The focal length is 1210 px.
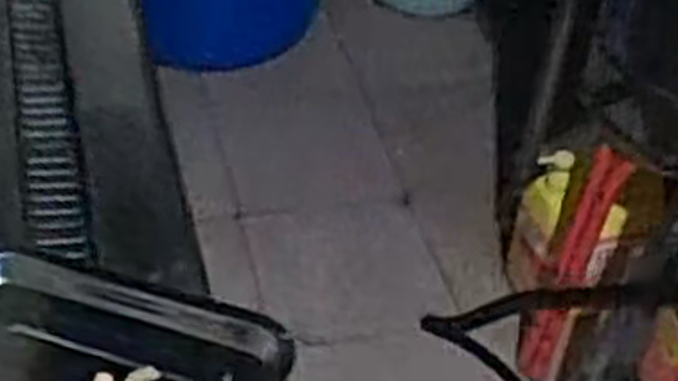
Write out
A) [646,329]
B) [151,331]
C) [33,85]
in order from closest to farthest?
[151,331], [33,85], [646,329]

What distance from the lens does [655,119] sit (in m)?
1.619

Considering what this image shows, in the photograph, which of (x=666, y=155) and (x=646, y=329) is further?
(x=646, y=329)

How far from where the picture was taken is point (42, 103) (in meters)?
1.055

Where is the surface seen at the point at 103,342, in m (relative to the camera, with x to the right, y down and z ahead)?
(-0.159, 0.102, 0.807)

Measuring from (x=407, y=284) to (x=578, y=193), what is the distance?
427 mm

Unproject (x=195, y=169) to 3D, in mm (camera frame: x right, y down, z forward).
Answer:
(-243, -35, 2042)

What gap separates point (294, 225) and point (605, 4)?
0.718 meters

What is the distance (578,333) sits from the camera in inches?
76.05

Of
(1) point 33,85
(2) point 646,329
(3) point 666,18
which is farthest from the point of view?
(2) point 646,329

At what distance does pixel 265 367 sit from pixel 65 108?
1.231 ft

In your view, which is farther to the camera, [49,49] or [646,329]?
[646,329]

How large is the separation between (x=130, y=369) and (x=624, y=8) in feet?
3.212

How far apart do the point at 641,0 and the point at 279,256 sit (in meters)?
0.793

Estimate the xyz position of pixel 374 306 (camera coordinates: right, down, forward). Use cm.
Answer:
(6.2, 20.3, 212.1)

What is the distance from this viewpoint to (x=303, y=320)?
2.079 metres

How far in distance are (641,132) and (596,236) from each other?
0.277 m

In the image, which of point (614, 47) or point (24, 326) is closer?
point (24, 326)

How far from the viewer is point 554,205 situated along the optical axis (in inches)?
74.08

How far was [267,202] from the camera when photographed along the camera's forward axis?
2.074 meters

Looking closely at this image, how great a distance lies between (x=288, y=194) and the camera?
2103 mm

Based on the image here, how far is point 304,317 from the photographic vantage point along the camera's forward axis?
2.084m

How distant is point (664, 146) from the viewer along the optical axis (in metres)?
1.630
